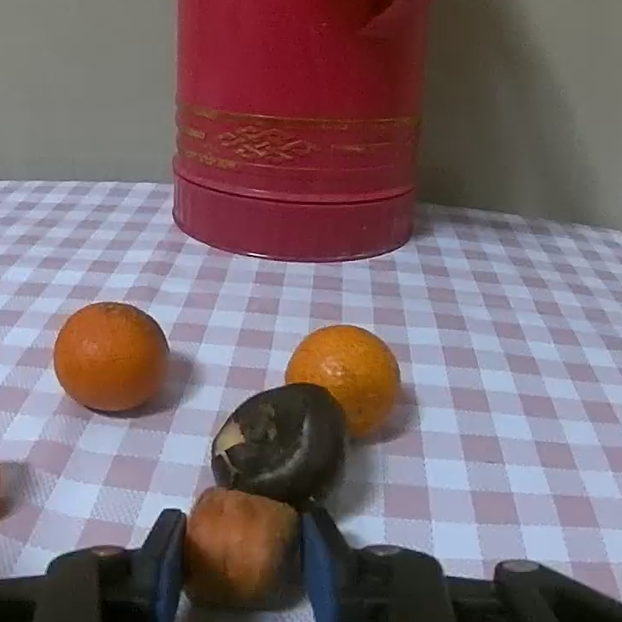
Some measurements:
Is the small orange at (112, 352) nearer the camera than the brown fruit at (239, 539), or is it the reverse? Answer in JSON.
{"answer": "brown fruit"}
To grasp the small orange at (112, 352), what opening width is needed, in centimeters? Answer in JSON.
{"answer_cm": 4.1}
